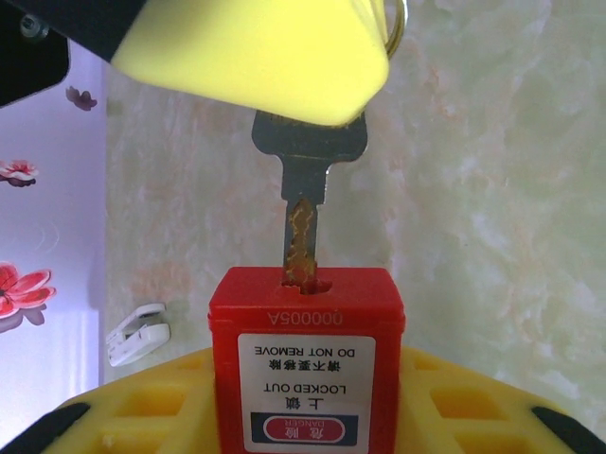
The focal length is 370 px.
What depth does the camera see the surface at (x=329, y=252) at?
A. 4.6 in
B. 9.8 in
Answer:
B.
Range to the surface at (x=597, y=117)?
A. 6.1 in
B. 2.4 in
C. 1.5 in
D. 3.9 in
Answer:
A.
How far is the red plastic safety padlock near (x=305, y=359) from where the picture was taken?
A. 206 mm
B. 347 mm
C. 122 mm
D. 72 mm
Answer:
D.
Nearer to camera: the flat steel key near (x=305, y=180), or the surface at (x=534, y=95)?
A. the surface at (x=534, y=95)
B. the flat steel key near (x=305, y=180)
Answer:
B.
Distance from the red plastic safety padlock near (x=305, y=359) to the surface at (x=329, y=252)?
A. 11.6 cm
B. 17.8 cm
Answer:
B.
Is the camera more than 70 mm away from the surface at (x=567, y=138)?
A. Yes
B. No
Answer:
A.
